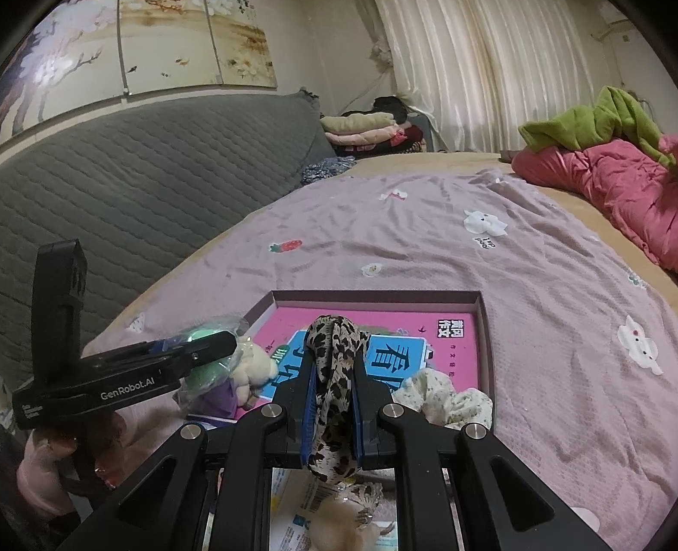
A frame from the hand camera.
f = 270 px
[INFO] the point at 301,168 compared to the point at 417,414, nearer: the point at 417,414
[INFO] sensor-to-point at 371,156 distance: 1702 mm
[INFO] the point at 462,174 camera distance: 851 mm
[INFO] more distant of the point at 456,372 / the point at 377,312: the point at 377,312
[INFO] Distance (the point at 456,372, the point at 301,168): 1354 mm
[INFO] the point at 426,118 observed depth: 2145 mm
[INFO] distance from the point at 462,174 to the point at 371,156: 988 mm
[INFO] line length the point at 426,118 to the point at 417,414: 2721 mm
